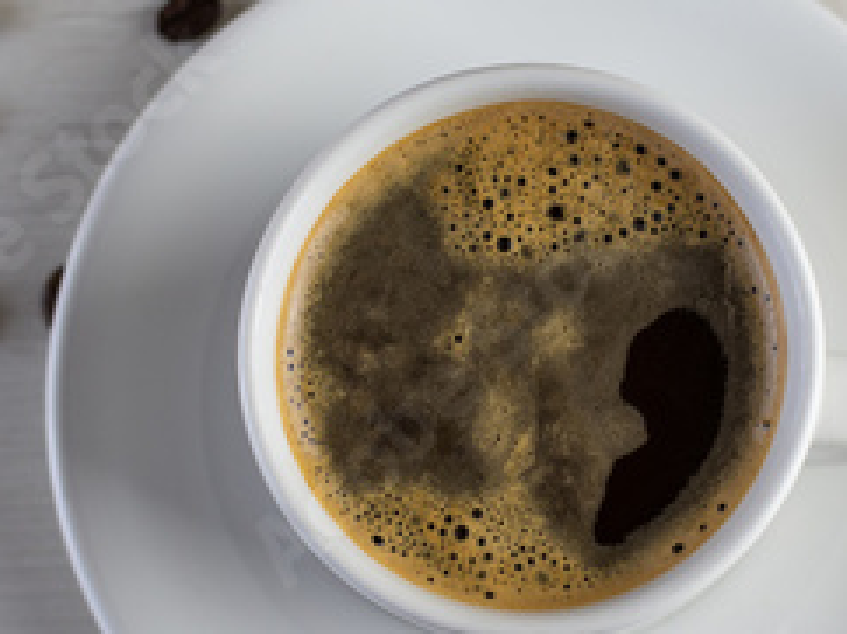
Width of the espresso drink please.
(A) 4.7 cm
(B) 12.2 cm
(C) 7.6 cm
C
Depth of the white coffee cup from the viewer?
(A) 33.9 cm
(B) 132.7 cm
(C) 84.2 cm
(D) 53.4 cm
A
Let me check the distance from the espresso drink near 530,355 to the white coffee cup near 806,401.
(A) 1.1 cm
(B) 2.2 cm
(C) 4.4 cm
C
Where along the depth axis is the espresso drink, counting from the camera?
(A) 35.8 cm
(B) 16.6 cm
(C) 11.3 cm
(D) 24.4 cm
A
